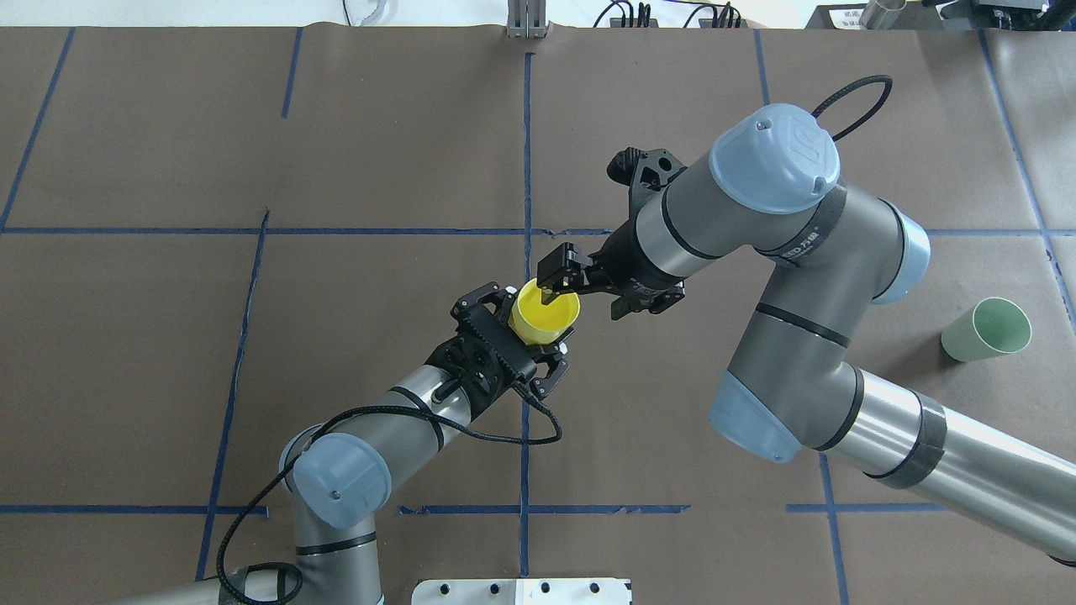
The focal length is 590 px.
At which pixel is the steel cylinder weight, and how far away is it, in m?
(877, 14), 1.076 m
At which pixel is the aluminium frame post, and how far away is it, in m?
(526, 18), 0.992 m
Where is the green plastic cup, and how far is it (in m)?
(994, 326), 0.811 m
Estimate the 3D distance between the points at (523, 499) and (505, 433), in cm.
8.8
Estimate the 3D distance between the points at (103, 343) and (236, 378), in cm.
19.9
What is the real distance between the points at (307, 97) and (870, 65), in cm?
96.2
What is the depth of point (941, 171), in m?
0.939
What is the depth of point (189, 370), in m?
0.818
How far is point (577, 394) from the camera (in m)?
0.812
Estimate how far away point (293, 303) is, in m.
0.853
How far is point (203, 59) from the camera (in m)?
1.014
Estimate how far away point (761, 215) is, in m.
0.414
